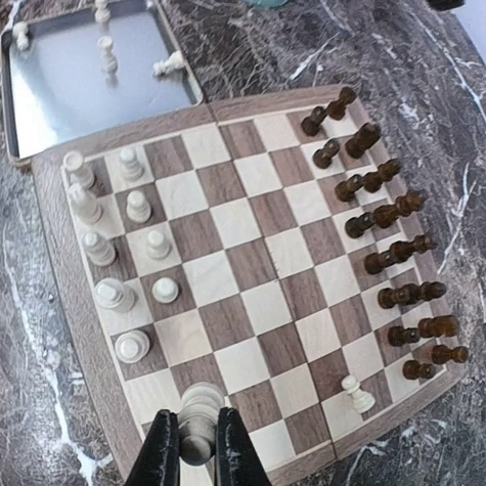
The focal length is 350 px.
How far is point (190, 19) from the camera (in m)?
0.316
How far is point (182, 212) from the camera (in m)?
0.238
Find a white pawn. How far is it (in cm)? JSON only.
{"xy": [362, 399], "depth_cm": 21.3}
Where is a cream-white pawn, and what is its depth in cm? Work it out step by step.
Location: (85, 205)
Opposite edges: (73, 209), (95, 197)
Apparent size = sqrt((95 - 73)**2 + (209 - 197)**2) = 25 px
Actual size ~ 1.5 cm
Depth = focal length * actual size / apparent size = 350 * 1.5 / 25 = 21.0 cm
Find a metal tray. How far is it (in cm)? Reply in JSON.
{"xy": [59, 97], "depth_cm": 27.8}
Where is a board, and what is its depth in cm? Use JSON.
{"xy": [276, 316], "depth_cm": 22.7}
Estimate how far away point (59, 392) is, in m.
0.225
